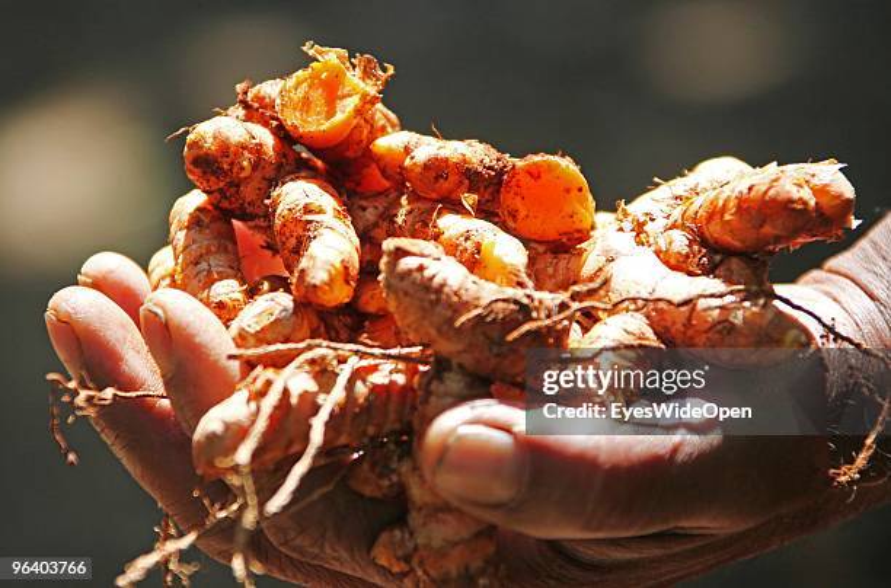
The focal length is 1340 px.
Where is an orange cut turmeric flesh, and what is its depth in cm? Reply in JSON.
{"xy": [323, 104], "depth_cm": 28.6}
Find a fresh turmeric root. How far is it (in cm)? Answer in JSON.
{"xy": [300, 405], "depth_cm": 23.2}
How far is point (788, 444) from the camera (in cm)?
24.8
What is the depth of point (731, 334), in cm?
24.2
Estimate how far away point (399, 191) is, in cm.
29.1
